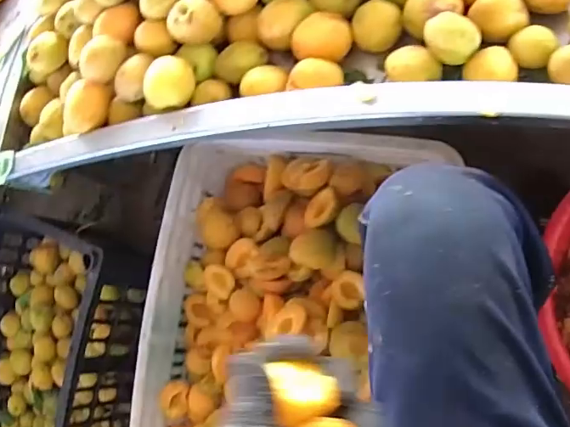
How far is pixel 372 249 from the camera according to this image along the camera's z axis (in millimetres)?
330

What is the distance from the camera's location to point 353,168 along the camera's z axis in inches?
23.23

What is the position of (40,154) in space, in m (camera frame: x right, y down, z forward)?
(-0.270, -0.080, 0.535)

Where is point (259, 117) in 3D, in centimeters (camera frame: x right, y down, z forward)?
(-2.2, -7.6, 41.1)

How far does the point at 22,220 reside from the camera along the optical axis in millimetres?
786

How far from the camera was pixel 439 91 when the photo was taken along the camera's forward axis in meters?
0.357

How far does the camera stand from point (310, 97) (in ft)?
1.304

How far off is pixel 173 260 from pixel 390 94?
1.239 ft

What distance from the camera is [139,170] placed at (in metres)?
1.020

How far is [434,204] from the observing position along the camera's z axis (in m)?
0.309

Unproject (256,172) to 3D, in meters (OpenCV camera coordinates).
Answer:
(-0.037, -0.053, 0.679)

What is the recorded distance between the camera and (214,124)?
1.406 feet

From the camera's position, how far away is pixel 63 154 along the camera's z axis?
51.1 centimetres
